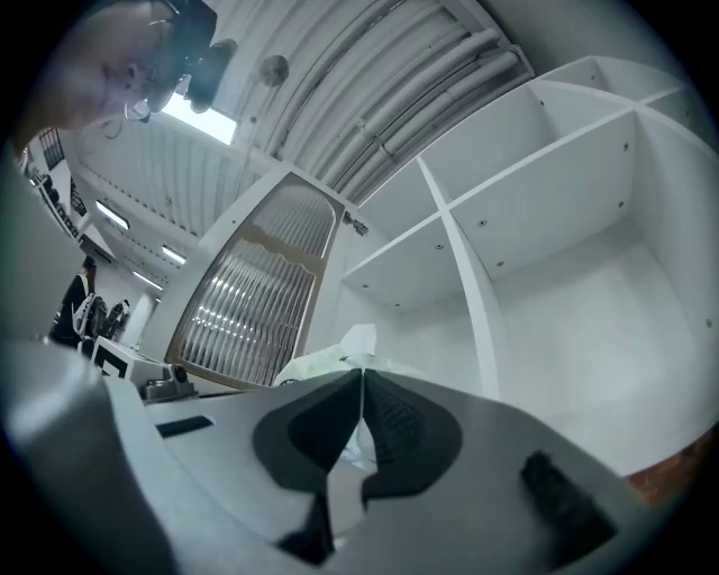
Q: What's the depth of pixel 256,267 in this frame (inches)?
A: Around 11.7 inches.
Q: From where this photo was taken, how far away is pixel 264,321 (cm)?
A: Around 27.3 centimetres.
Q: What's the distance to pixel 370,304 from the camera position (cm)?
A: Around 45.9 centimetres.
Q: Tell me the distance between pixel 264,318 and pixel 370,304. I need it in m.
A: Around 0.269 metres.
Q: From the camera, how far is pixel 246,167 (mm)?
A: Around 1154 millimetres.
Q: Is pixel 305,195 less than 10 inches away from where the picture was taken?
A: No.
